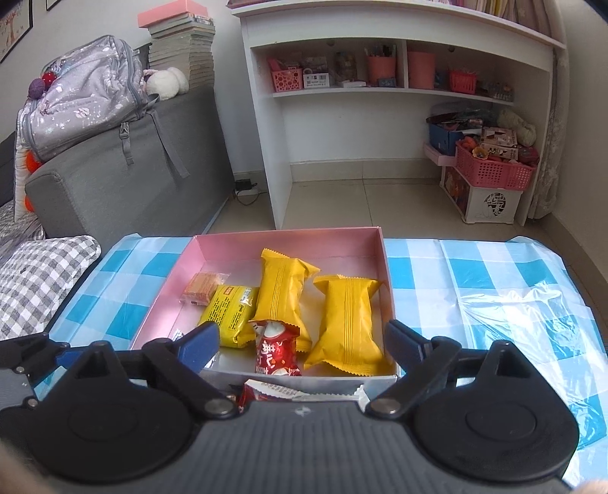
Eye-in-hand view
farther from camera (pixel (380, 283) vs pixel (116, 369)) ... Pixel (380, 283)
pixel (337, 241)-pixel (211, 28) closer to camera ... Pixel (337, 241)
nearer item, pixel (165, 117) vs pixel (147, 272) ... Pixel (147, 272)
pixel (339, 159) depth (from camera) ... 121.5 centimeters
